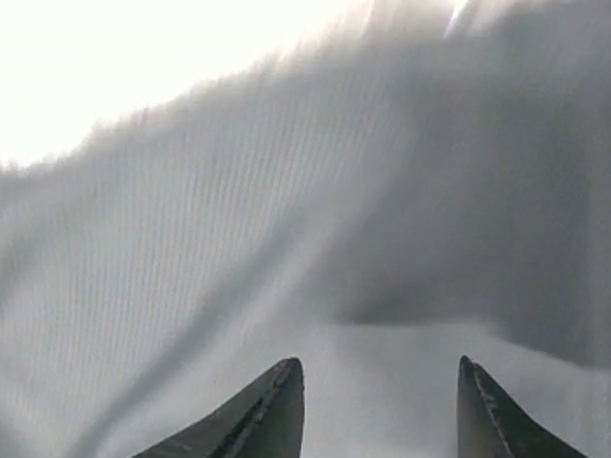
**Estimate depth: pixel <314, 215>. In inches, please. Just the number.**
6.1

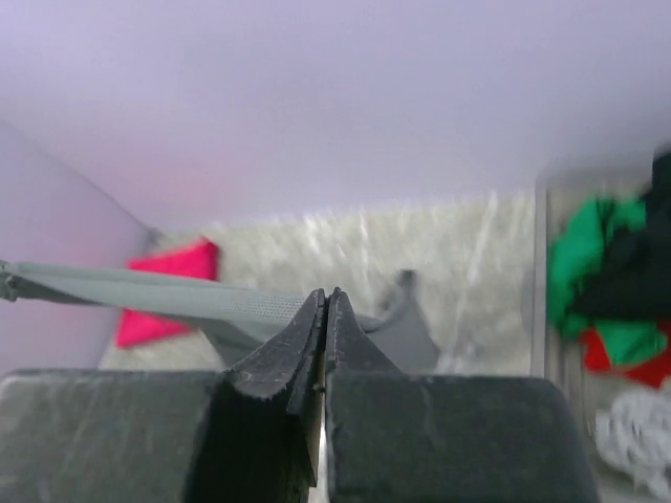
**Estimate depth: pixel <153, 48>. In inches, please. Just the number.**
21.9

